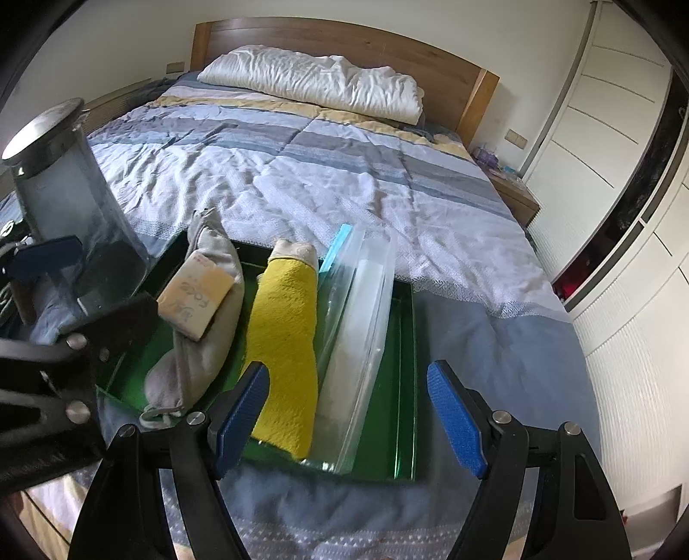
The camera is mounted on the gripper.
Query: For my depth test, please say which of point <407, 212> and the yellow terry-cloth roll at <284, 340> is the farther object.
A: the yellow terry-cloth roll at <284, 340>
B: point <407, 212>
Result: B
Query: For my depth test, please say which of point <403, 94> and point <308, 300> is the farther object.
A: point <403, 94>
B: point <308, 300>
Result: A
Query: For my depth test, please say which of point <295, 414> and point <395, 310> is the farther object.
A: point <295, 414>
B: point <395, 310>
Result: B
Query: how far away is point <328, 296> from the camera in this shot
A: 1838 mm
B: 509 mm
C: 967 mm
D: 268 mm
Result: D
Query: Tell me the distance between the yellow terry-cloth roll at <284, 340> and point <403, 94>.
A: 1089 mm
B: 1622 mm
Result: A
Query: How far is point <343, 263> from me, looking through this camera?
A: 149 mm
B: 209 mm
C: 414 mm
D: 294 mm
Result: D
